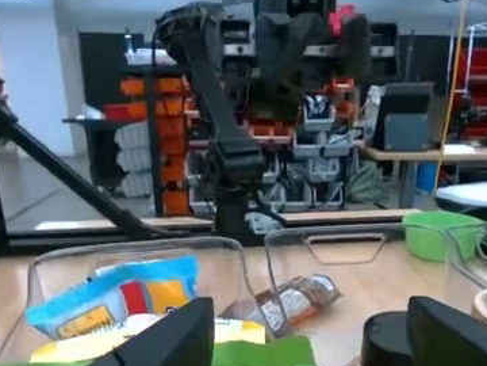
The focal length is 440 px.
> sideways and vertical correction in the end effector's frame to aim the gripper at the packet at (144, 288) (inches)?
The in-plane displacement from the gripper axis to the packet at (144, 288) amounts to 4 inches to the left and 3 inches down.
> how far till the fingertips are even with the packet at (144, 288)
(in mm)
The approach depth from the fingertips to the packet at (144, 288) is about 175 millimeters.
